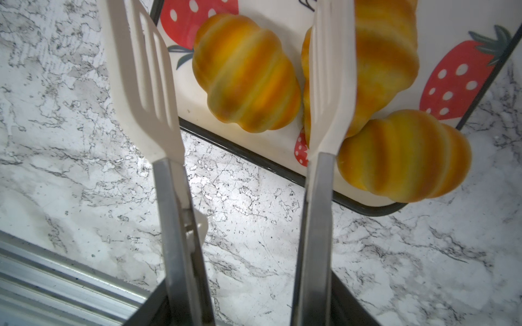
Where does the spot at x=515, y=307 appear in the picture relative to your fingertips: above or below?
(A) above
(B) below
(B) below
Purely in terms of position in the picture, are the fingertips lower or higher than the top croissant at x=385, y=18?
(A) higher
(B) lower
(B) lower
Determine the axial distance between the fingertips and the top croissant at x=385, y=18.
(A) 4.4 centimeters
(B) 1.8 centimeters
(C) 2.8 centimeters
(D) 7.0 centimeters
(D) 7.0 centimeters
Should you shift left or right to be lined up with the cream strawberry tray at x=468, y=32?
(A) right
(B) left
(A) right
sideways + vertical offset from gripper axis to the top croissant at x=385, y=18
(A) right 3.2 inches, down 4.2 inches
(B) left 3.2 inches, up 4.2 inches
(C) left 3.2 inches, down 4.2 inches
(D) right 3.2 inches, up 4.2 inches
(D) right 3.2 inches, up 4.2 inches
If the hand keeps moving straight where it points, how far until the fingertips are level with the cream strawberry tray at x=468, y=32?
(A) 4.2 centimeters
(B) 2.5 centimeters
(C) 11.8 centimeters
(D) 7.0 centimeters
(C) 11.8 centimeters
